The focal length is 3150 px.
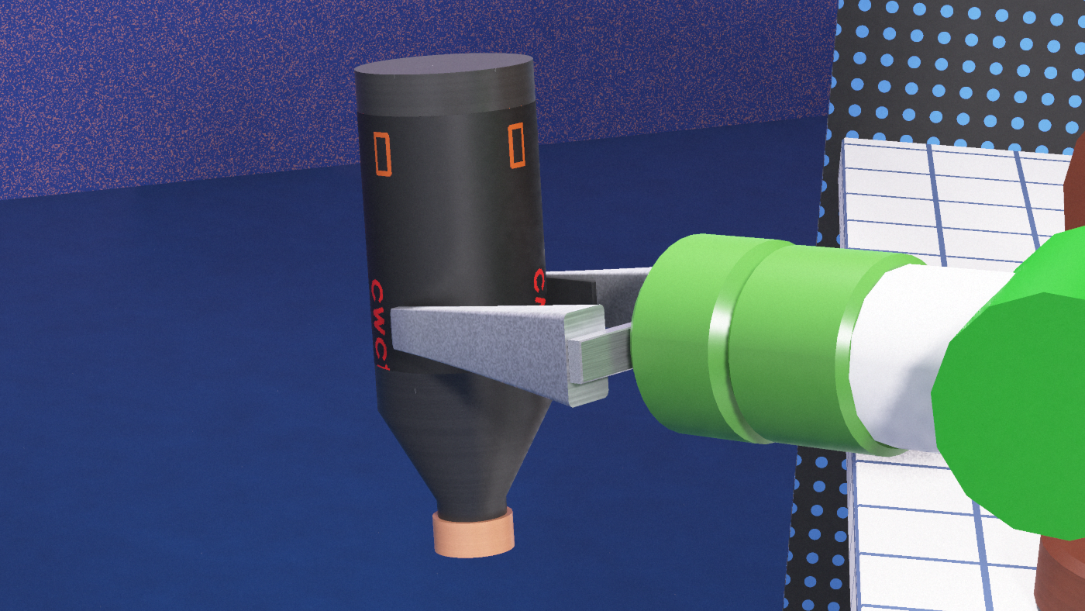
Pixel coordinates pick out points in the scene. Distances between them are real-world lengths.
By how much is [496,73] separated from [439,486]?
0.511 feet

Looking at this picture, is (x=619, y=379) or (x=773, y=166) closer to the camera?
(x=619, y=379)

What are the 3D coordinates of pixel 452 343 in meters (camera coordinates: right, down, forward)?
(-0.031, 0.013, 1.102)

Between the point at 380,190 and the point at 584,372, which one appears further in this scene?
the point at 380,190

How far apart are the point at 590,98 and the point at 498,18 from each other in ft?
0.665

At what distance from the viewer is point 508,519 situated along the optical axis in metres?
1.166

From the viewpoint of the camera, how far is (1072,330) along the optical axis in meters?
0.935

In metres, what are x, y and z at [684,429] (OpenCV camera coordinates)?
(0.048, 0.042, 1.072)

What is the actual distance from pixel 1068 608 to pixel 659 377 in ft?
1.085

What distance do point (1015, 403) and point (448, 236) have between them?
0.253 meters

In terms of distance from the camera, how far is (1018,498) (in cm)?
95.7

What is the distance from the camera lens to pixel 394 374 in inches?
44.95

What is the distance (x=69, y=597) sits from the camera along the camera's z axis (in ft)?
9.532

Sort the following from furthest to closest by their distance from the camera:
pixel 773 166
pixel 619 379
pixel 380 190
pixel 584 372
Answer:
1. pixel 773 166
2. pixel 619 379
3. pixel 380 190
4. pixel 584 372

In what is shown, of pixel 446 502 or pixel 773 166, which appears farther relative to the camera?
pixel 773 166

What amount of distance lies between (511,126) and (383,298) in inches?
3.09

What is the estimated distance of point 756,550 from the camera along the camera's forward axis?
3.108 m

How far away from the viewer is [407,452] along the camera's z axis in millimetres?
1159

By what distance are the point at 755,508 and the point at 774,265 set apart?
2189 mm

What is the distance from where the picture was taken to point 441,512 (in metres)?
1.166

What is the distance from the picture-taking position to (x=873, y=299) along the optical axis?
100.7 centimetres

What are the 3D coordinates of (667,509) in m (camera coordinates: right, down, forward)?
(0.127, 0.207, 3.195)

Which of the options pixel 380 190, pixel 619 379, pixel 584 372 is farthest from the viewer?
pixel 619 379
